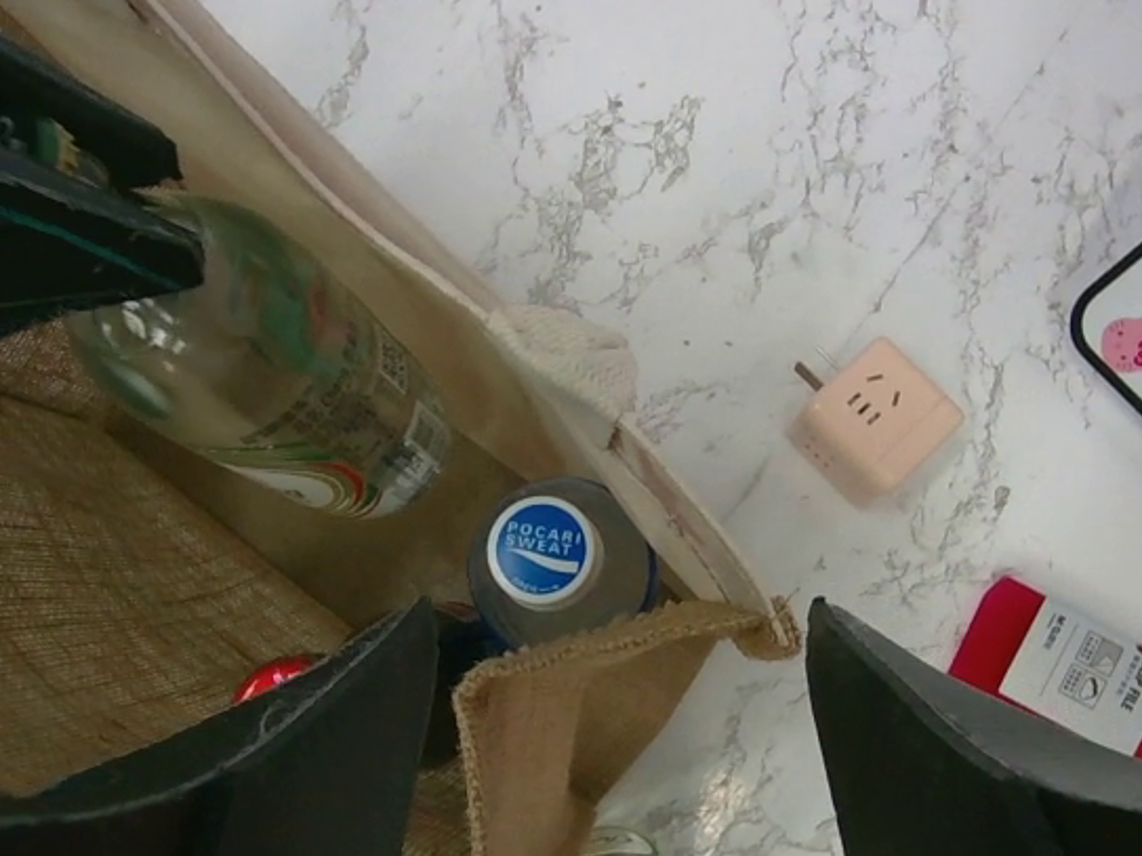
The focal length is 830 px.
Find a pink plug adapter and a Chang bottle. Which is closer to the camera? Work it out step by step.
Pink plug adapter: pixel (878, 419), depth ≈ 37.8 cm
Chang bottle: pixel (261, 369), depth ≈ 20.7 cm
Depths: 20.7 < 37.8
Answer: Chang bottle
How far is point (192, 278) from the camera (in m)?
0.178
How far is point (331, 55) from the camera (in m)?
0.480
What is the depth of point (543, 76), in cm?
47.5
